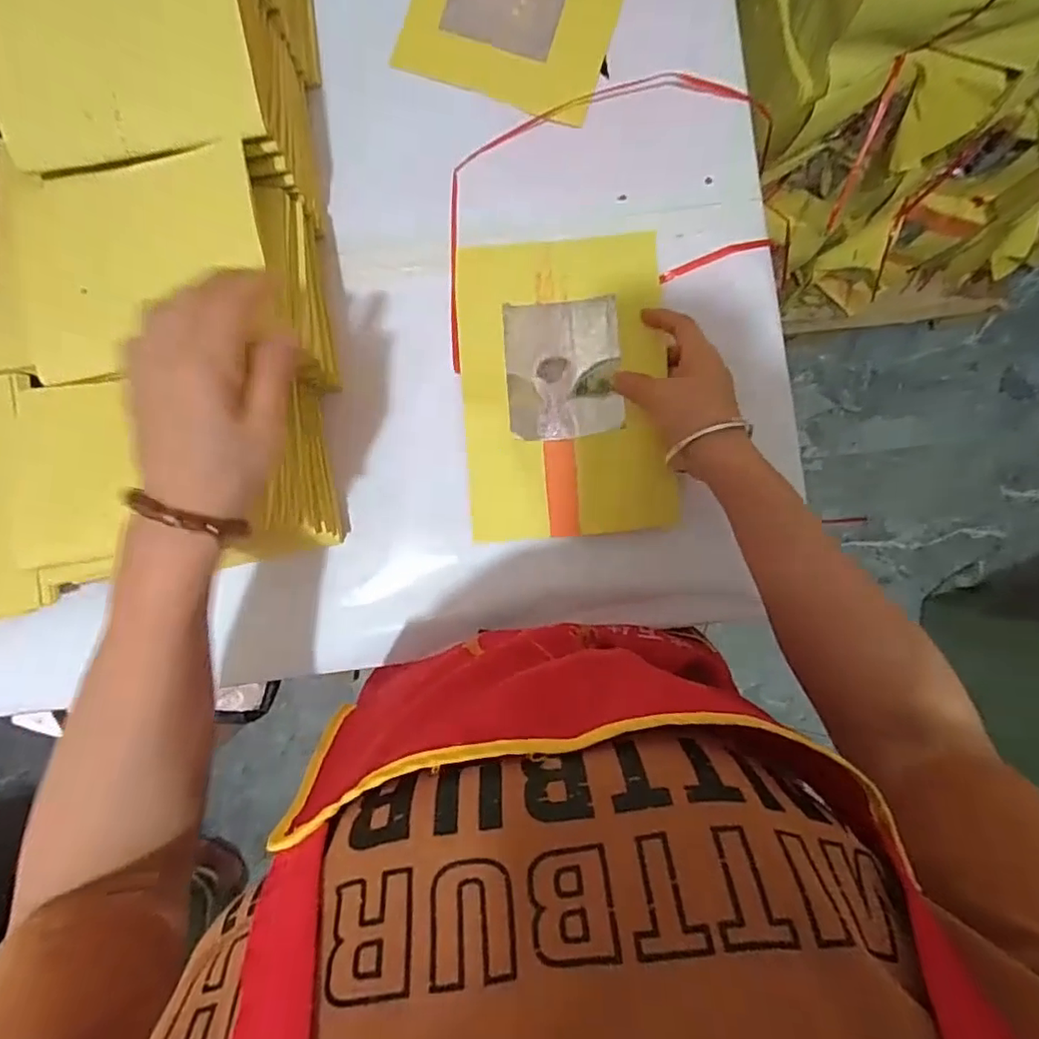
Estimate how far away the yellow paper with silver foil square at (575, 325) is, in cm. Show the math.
Edge pixels: (551, 242), (578, 536)
Physical span: about 22.7 cm
Span in the image = sqrt((578 - 551)^2 + (536 - 242)^2) = 295 px
Focal length: about 600 px
Distance from the camera = focal length * physical span / span in the image = 600 * 22.7 / 295 = 46.2 cm
